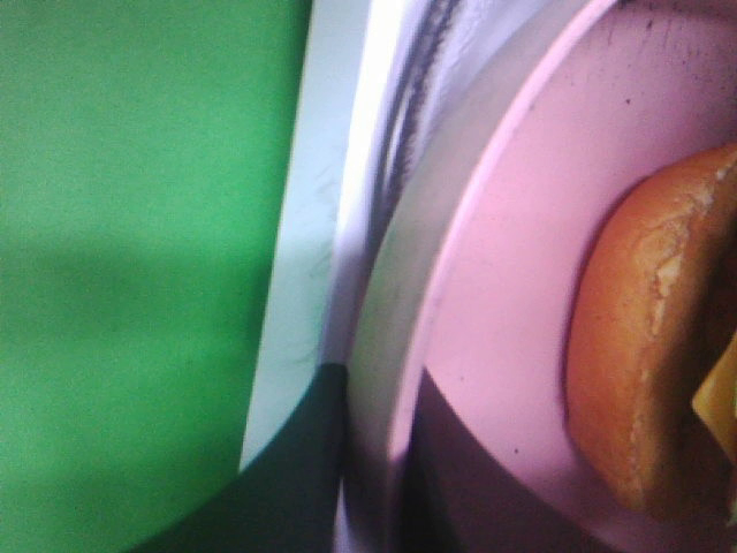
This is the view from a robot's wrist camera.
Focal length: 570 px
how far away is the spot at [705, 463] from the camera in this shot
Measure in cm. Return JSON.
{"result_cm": 15.1}
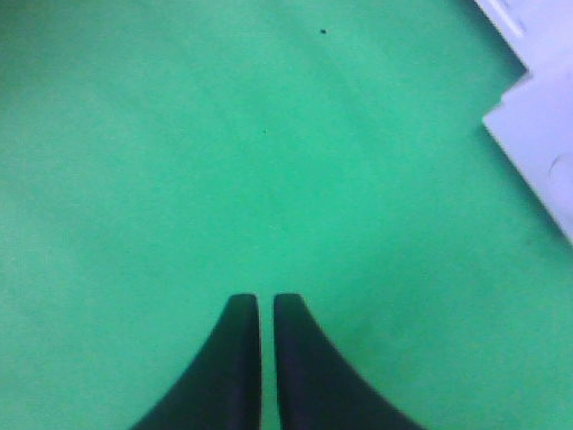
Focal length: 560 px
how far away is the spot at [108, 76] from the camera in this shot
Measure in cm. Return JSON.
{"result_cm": 23.0}
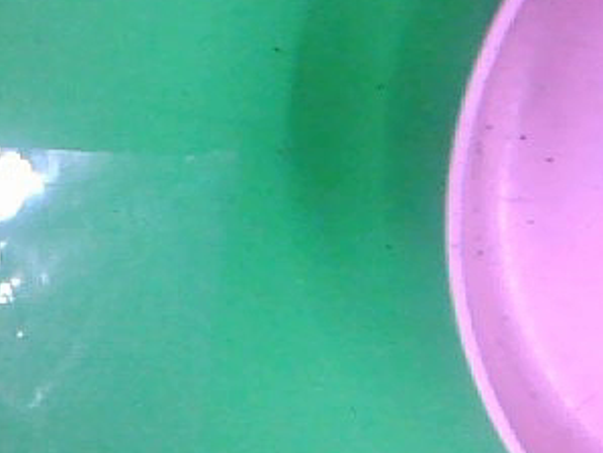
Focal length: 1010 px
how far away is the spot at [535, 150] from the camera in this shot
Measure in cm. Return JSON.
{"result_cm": 23.1}
